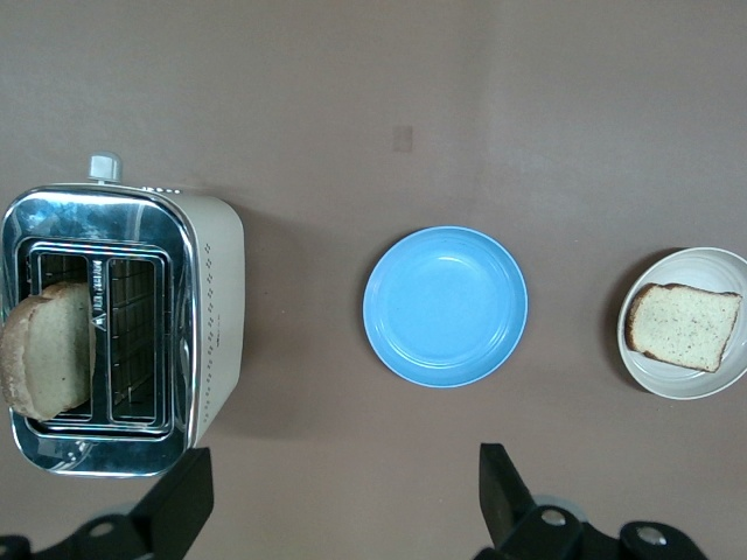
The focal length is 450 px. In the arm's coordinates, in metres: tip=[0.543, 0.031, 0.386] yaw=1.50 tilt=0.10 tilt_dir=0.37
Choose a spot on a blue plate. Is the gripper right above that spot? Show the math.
Blue plate: at (445, 300)
Going straight down, the gripper lands at: (354, 277)
Error right in the image ≈ 0.110 m
Error up in the image ≈ -0.029 m
Image right, in the arm's axes = (cos(yaw), sin(yaw)) = (cos(1.50), sin(1.50)) = (0.071, 0.997)
Image up, in the arm's axes = (-sin(yaw), cos(yaw)) = (-0.997, 0.071)
Move = error right × image right + error up × image up = 0.110 × (0.071, 0.997) + (-0.029) × (-0.997, 0.071) = (0.037, 0.108) m
Target = tip + move = (0.543, 0.031) + (0.037, 0.108) = (0.580, 0.139) m
Distance to move = √(0.037² + 0.108²) = 0.114 m
Lined up (within 0.02 m)? 0.114 ≥ 0.02, so no
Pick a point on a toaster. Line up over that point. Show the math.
Toaster: at (156, 253)
Going straight down, the gripper lands at: (354, 277)
Error right in the image ≈ -0.153 m
Error up in the image ≈ 0.054 m
Image right, in the arm's axes = (cos(yaw), sin(yaw)) = (cos(1.50), sin(1.50)) = (0.071, 0.997)
Image up, in the arm's axes = (-sin(yaw), cos(yaw)) = (-0.997, 0.071)
Move = error right × image right + error up × image up = -0.153 × (0.071, 0.997) + 0.054 × (-0.997, 0.071) = (-0.065, -0.149) m
Target = tip + move = (0.543, 0.031) + (-0.065, -0.149) = (0.478, -0.118) m
Distance to move = √((-0.065)² + (-0.149)²) = 0.163 m
Lined up before moving (within 0.02 m)? 0.163 ≥ 0.02, so no
